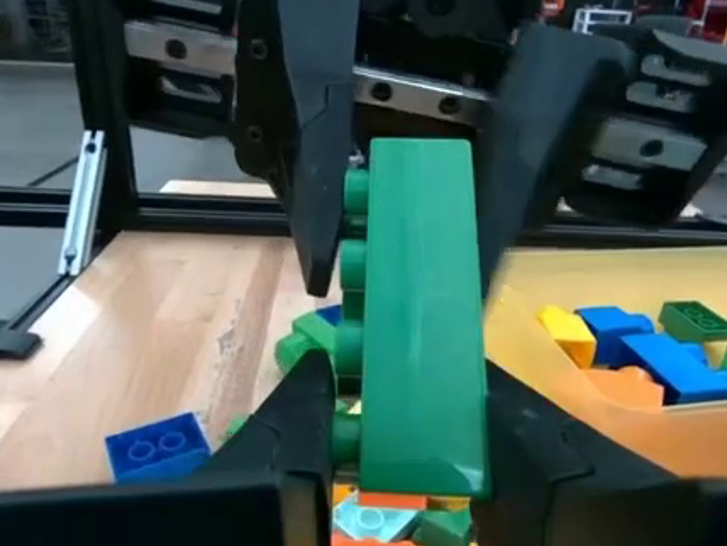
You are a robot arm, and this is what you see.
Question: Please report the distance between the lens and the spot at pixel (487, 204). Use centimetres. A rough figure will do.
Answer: 11 cm

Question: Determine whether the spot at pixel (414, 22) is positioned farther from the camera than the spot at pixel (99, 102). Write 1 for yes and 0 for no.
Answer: 0

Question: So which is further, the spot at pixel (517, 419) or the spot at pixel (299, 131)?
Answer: the spot at pixel (299, 131)

